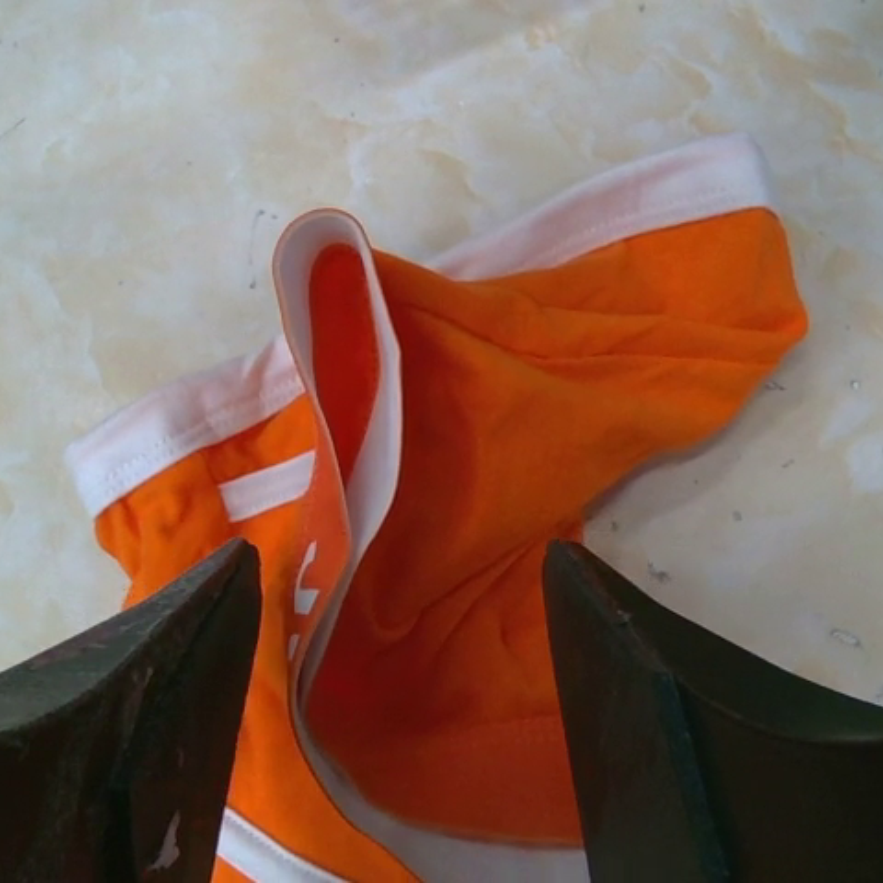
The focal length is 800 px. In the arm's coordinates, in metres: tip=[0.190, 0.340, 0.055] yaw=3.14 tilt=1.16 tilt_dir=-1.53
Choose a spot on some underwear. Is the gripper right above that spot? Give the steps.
Underwear: at (401, 449)
Spot straight below the gripper: (410, 561)
Gap right in the picture ≈ 0.000 m
Gap up in the picture ≈ 0.018 m
Picture right, in the arm's axes = (cos(yaw), sin(yaw)) = (cos(3.14), sin(3.14)) = (-1.000, 0.002)
Picture up, in the arm's axes = (-sin(yaw), cos(yaw)) = (-0.002, -1.000)
Move = gap right · picture right + gap up · picture up = 0.000 · (-1.000, 0.002) + 0.018 · (-0.002, -1.000) = (0.000, -0.018) m
Target = tip + move = (0.190, 0.340) + (0.000, -0.018) = (0.190, 0.322) m
Distance to move = √(0.000² + (-0.018)²) = 0.018 m
Lined up (within 0.02 m)? 0.018 < 0.02, so yes
